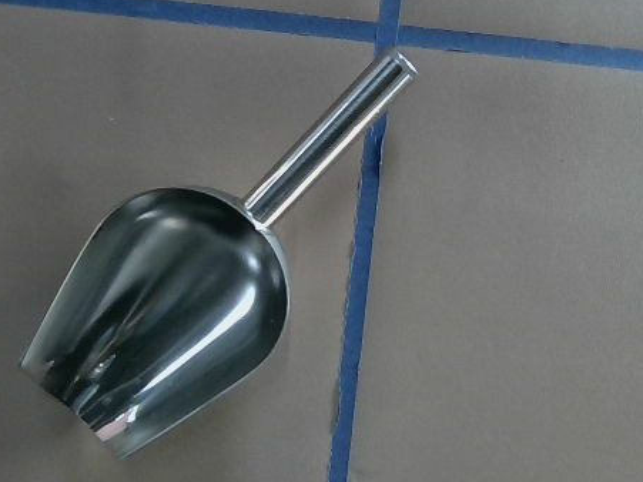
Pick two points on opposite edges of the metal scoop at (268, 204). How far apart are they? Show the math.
Actual size ≈ 23.4 cm
Endpoints: (68, 405), (410, 63)
Size in the image = sqrt((410 - 68)^2 + (405 - 63)^2) = 484 px
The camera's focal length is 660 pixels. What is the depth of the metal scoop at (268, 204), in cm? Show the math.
Distance from the camera = focal length * actual size / size in the image = 660 * 23.4 / 484 = 31.9 cm
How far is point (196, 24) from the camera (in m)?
0.33
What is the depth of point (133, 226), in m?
0.30
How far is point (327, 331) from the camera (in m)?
0.34
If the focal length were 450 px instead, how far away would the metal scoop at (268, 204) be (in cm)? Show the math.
Distance from the camera = focal length * actual size / size in the image = 450 * 23.4 / 484 = 21.8 cm
